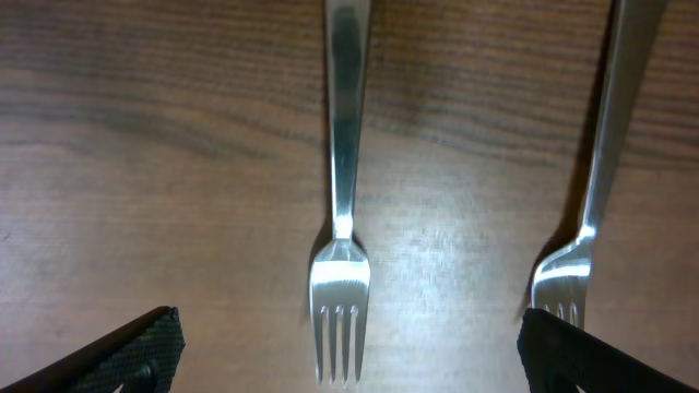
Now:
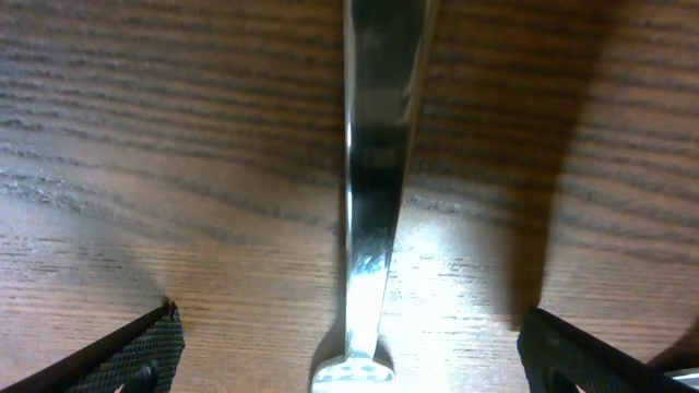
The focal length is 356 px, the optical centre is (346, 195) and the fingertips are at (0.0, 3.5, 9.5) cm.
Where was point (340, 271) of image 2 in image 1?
[327, 178]
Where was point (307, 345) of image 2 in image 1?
[307, 242]
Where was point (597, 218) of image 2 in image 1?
[485, 134]
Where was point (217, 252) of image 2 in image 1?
[247, 166]
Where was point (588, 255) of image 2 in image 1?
[483, 163]
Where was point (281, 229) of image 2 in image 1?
[288, 146]
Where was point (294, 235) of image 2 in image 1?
[297, 151]
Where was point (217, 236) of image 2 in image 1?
[249, 152]
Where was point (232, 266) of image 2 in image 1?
[257, 178]
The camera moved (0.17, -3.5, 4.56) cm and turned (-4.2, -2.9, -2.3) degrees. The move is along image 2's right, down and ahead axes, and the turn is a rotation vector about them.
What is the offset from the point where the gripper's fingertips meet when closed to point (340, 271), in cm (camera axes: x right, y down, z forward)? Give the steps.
In image 1: (327, 178)
Lens distortion: small
Without the rotation = (327, 178) rotated by (4.2, 2.9, 2.3) degrees = (346, 151)
Shift in y = 151 - 271 = -120 px
Pixels from centre = 151 - 195 = -44 px
Depth = (focal length * move down - pixels from centre * move ahead) / shift = (356 * (-3.5) - (-44) * 4.56) / (-120) = (-1246 - (-200.64)) / (-120) = -1045.36 / (-120) = 8.7 cm
Right of the camera = (x - centre x) * depth / focal length = (340 - 346) * 8.7 / 356 = -0.1 cm
Down from the camera = (y - centre y) * depth / focal length = (271 - 195) * 8.7 / 356 = 1.9 cm
Offset = (right, down, depth) - fingertips = (-0.1, 1.9, 8.7) - (0.0, 3.5, 9.5) = (-0.1, -1.6, -0.8) cm
Would the fingertips close on that exact spot? maybe
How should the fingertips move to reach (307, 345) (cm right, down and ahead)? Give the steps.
In image 1: (307, 242)
Lens distortion: small
Without the rotation = (307, 242) rotated by (4.2, 2.9, 2.3) degrees = (324, 214)
Shift in y = 214 - 345 = -131 px
Pixels from centre = 214 - 195 = 19 px
Depth = (focal length * move down - pixels from centre * move ahead) / shift = (356 * (-3.5) - 19 * 4.56) / (-131) = (-1246 - 86.64) / (-131) = -1332.64 / (-131) = 10.2 cm
Right of the camera = (x - centre x) * depth / focal length = (307 - 346) * 10.2 / 356 = -1.1 cm
Down from the camera = (y - centre y) * depth / focal length = (345 - 195) * 10.2 / 356 = 4.3 cm
Offset = (right, down, depth) - fingertips = (-1.1, 4.3, 10.2) - (0.0, 3.5, 9.5) = (-1.1, 0.8, 0.7) cm
Would the fingertips close on that exact spot? maybe
